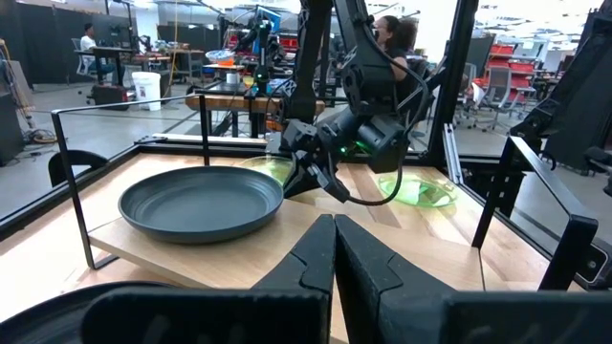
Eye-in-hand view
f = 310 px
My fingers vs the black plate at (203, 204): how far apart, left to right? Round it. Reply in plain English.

About 16 cm left, I think.

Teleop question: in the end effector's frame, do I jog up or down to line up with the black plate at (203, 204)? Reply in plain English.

It's down.

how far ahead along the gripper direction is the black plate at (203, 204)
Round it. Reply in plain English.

29 cm more.

